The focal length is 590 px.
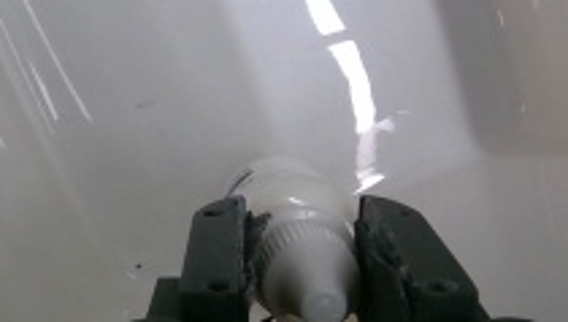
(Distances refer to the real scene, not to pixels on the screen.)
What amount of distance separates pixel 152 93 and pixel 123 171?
27 millimetres

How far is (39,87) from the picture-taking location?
18.2 cm

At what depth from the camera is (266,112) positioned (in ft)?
0.632

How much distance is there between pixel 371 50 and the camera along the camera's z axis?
0.196 metres

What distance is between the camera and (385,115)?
19.8 centimetres

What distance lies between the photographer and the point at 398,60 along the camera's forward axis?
0.647ft

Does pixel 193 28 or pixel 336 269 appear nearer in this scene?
pixel 336 269

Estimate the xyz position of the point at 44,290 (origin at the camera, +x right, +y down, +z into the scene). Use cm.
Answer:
(-7.8, 4.2, 18.5)

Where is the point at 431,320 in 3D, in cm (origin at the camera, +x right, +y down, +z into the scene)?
(1.9, 2.1, 7.5)

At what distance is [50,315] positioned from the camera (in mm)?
186

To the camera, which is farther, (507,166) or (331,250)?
(507,166)

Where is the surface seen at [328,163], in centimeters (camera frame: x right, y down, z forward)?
(1.4, 0.1, 19.7)

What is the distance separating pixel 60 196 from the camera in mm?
186

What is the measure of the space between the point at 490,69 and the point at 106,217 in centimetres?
13.6

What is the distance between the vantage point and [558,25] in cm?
19.7

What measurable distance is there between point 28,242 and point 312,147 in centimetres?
9.7

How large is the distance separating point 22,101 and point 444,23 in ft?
0.449

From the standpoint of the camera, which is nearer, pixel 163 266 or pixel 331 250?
pixel 331 250

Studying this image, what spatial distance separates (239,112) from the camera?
19.1 centimetres

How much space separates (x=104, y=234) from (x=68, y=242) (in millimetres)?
12
